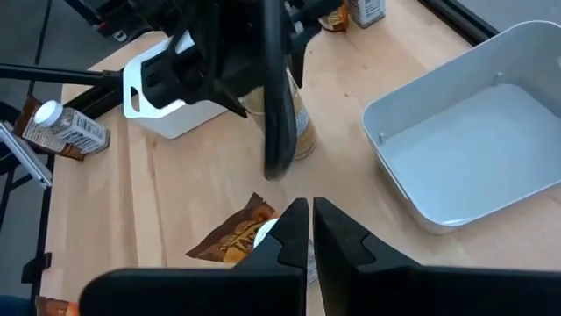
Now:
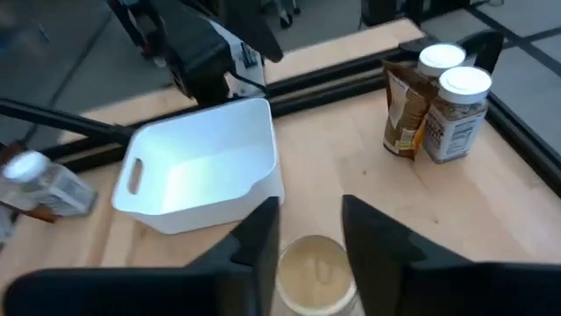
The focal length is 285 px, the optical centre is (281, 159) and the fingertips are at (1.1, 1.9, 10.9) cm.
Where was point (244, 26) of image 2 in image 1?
out of view
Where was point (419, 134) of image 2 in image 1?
[344, 7]
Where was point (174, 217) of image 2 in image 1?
[173, 118]
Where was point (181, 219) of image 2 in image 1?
[178, 119]
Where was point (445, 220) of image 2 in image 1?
[371, 66]
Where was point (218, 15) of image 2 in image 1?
out of view
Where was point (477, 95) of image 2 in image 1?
out of view
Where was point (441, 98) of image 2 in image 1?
out of view
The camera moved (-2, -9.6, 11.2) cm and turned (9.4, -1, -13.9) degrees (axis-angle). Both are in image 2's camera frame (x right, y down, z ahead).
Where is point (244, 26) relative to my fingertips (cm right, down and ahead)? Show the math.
Match in image 1: out of view, so can't triangulate
Estimated depth ≈ 14.2 cm
Right of the camera = (x - centre x) × depth / focal length = (244 - 281) × 14.2 / 285 = -1.8 cm
Down from the camera = (y - centre y) × depth / focal length = (26 - 159) × 14.2 / 285 = -6.6 cm
From the fingertips = (right, down, depth) - fingertips = (-1.8, -6.6, 14.2) - (1.1, 1.9, 10.9) = (-2.9, -8.5, 3.3) cm
Between the fingers? no
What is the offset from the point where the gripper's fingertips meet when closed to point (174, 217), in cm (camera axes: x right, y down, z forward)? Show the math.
Match in image 1: (173, 118)
Lens distortion: small
Corrected for the turn = (173, 118) rotated by (-9.4, 1, 13.9) degrees = (187, 141)
Parallax in y = 141 - 217 = -76 px
Pixels from centre = 141 - 159 = -18 px
Depth = (focal length × move down - pixels from centre × move ahead) / parallax = (285 × (-9.6) - (-18) × 11.2) / (-76) = (-2736 - (-201.6)) / (-76) = -2534.4 / (-76) = 33.3 cm
Right of the camera = (x - centre x) × depth / focal length = (174 - 281) × 33.3 / 285 = -12.5 cm
Down from the camera = (y - centre y) × depth / focal length = (217 - 159) × 33.3 / 285 = 6.8 cm
From the fingertips = (right, down, depth) - fingertips = (-12.5, 6.8, 33.3) - (1.1, 1.9, 10.9) = (-13.6, 4.9, 22.4) cm
Between the fingers? no
